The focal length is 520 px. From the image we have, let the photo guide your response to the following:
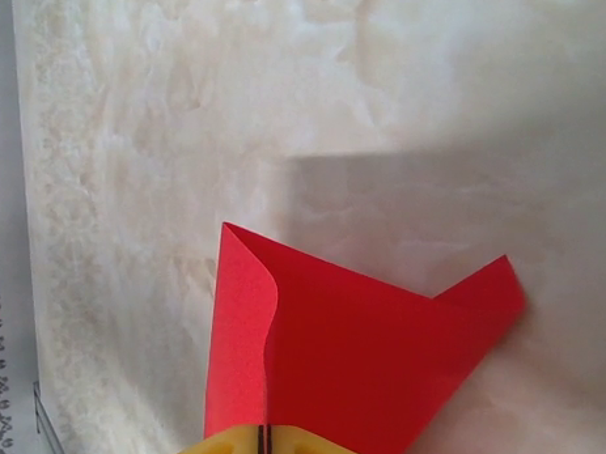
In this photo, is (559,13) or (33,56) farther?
(33,56)

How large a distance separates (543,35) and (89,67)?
0.316 meters

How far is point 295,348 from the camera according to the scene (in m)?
0.114

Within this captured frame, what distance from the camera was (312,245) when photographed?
16.1 centimetres

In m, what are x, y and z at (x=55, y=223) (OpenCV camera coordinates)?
(-0.235, -0.004, 0.473)

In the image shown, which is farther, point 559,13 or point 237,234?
point 237,234

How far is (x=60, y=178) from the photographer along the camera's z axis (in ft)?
1.451

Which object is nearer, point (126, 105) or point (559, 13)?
point (559, 13)

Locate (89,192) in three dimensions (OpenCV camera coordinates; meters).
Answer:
(-0.156, -0.025, 0.369)

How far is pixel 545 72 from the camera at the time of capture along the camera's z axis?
102mm

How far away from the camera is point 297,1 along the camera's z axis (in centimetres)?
16.0

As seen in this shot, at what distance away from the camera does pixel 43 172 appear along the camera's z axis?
19.69 inches

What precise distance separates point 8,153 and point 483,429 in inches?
26.92

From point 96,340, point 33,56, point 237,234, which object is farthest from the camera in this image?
point 33,56

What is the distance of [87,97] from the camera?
35.5cm

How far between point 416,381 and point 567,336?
1.29 inches

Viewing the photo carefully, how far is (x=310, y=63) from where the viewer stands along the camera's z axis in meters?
0.157

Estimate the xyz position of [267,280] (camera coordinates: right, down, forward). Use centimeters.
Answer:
(-0.9, 1.3, 12.3)

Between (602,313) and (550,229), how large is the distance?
18 mm

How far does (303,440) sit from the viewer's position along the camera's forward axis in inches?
3.22

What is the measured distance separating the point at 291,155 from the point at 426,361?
0.081 m

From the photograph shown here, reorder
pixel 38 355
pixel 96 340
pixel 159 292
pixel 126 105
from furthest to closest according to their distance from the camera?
pixel 38 355 > pixel 96 340 > pixel 126 105 > pixel 159 292

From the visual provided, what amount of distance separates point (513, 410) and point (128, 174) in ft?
0.802
